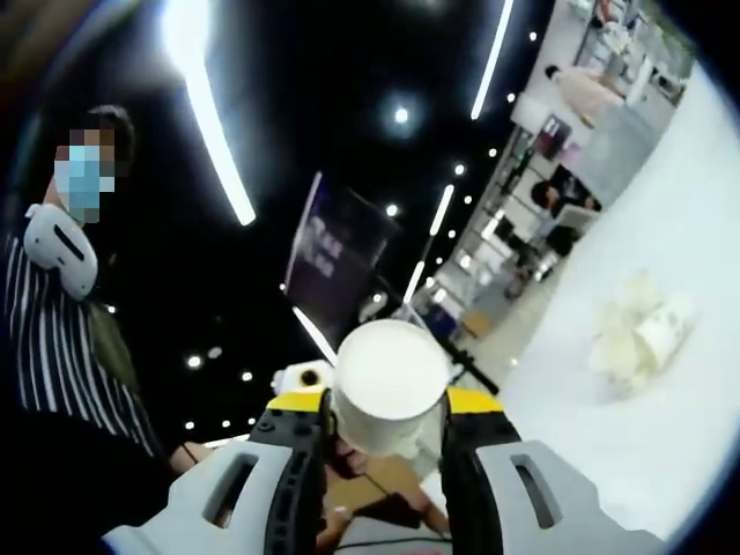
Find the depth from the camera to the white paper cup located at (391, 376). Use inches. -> 4.0 in
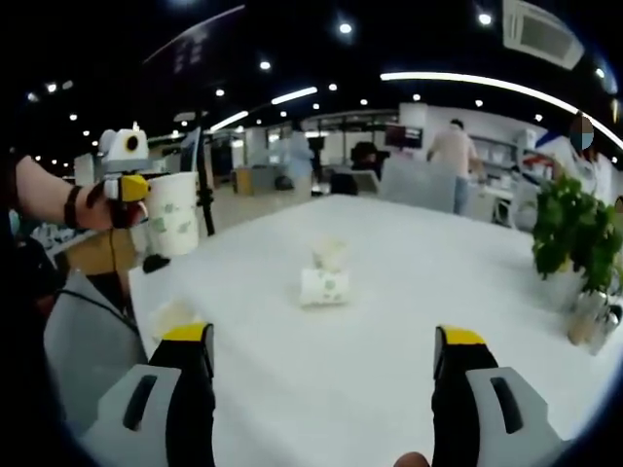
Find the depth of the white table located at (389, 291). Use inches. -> 15.5 in
